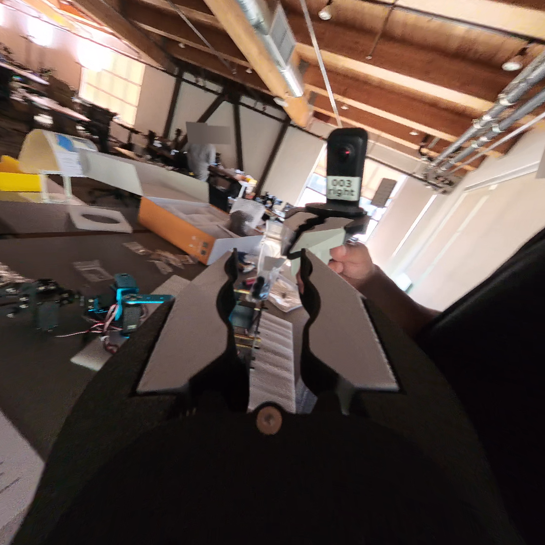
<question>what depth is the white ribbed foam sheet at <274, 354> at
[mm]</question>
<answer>452 mm</answer>
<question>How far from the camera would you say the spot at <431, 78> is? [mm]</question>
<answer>2849 mm</answer>
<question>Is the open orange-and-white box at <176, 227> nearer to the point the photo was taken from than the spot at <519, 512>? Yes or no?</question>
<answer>no</answer>
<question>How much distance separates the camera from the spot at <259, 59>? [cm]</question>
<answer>351.4 cm</answer>
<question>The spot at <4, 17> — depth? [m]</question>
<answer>4.699 m</answer>
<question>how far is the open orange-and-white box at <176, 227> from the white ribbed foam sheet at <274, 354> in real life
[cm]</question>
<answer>46.1 cm</answer>
